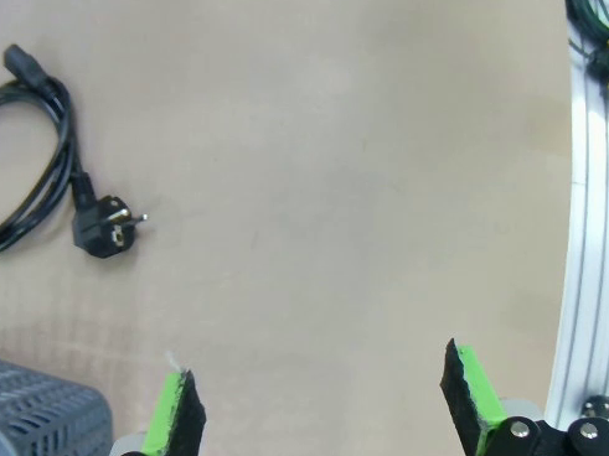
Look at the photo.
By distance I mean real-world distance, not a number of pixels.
### Distance from point (175,96) to point (337,374)? No need to be exact. Tell me briefly.
Somewhere around 22 cm.

### Point (143,170) from point (102,172), distance? No need to be exact. Tell me briefly.
About 3 cm apart.

### Does point (337,374) lie beyond 60 cm of the camera? (yes/no)
No

### Point (182,423) and point (143,170): which is further from the camera? Tell me briefly.
I think point (143,170).

### Find the real distance, not the image one, between point (295,233) and point (182,423). No need to be exact. Tell me briefly.
About 19 cm, straight-line.

